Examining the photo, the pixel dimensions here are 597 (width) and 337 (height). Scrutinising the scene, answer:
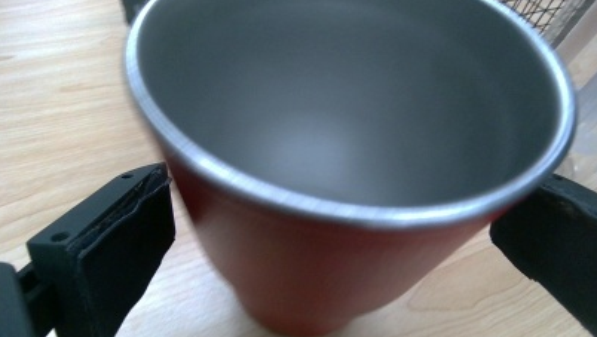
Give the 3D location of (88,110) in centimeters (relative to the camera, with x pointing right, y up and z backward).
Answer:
(-14.8, 4.1, -22.6)

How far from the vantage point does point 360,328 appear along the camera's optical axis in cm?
15.3

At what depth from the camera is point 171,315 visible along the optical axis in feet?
0.50

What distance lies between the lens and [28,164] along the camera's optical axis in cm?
19.6

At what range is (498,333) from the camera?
0.509 feet

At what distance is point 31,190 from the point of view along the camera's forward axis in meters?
0.18

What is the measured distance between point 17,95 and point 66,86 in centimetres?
3.1

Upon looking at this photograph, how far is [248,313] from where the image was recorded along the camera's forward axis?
0.499ft

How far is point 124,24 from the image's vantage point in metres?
0.29

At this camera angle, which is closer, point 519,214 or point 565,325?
point 519,214

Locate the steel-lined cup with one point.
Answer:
(340, 214)

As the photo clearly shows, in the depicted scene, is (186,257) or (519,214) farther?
(186,257)

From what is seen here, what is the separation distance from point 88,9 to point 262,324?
327 millimetres

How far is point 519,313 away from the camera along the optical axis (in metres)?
0.16

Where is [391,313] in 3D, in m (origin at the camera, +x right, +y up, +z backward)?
(0.046, -0.072, -0.158)

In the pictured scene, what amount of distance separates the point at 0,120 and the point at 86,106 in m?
0.05

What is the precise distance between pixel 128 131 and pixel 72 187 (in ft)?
0.16

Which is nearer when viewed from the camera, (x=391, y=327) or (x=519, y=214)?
(x=519, y=214)
